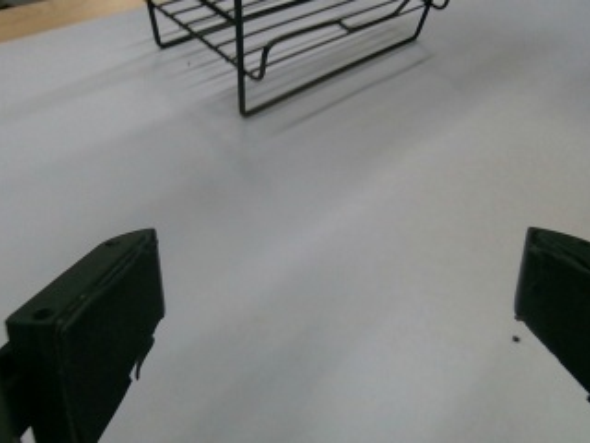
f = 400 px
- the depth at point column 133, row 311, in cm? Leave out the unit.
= 7.8
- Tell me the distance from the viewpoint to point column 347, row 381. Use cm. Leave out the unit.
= 17.0
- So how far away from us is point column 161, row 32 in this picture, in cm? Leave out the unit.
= 32.7
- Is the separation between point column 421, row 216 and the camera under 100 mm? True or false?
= false
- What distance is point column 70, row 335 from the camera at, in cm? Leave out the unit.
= 6.0
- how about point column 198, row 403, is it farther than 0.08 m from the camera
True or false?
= true
